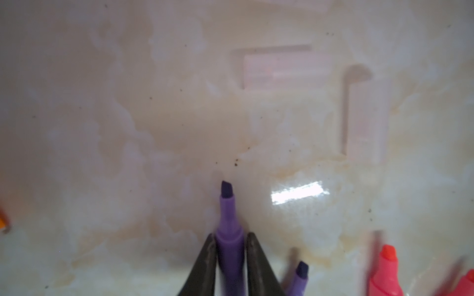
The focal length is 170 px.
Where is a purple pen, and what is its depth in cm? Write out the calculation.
Pixel: (229, 233)
Edges: (216, 239), (244, 238)
Apparent span = √((244 - 216)² + (239 - 238)²) = 28 px
True span ≈ 1.4 cm
Depth = focal length × true span / apparent span = 170 × 1.4 / 28 = 8.5 cm
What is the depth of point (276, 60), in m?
0.079
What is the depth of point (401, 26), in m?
0.078
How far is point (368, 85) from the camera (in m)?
0.083
